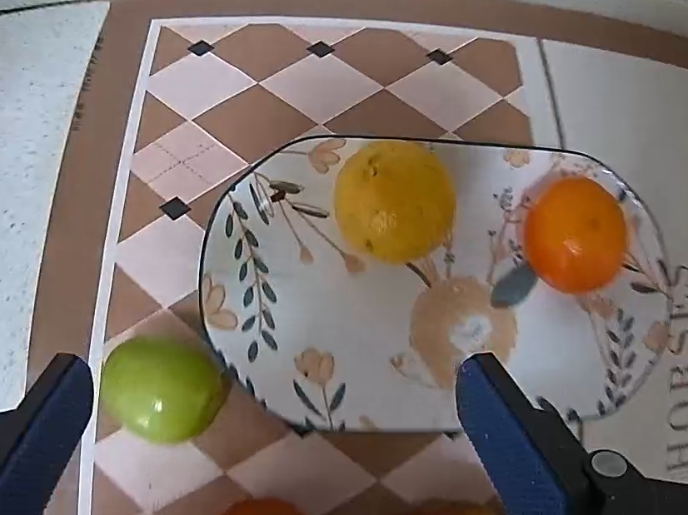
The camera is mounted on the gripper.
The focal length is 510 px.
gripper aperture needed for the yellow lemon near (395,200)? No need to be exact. 6 cm
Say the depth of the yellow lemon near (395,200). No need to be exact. 23 cm
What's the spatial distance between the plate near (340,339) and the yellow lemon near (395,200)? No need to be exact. 8 cm
